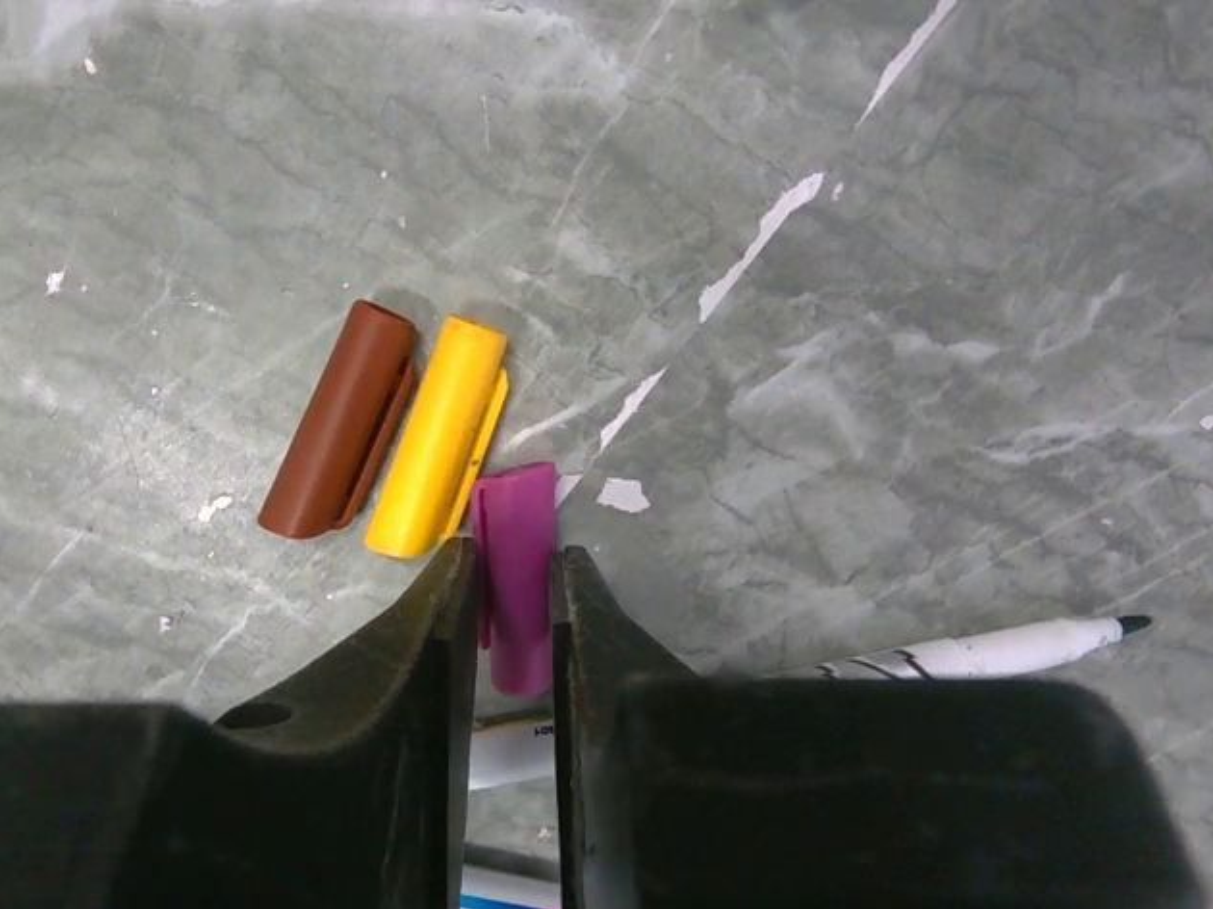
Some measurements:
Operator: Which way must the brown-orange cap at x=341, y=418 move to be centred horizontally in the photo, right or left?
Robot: Right.
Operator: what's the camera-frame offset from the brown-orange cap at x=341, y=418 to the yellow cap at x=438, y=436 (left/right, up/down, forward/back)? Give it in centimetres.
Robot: Right by 1.6 cm / down by 0.3 cm / forward by 0.0 cm.
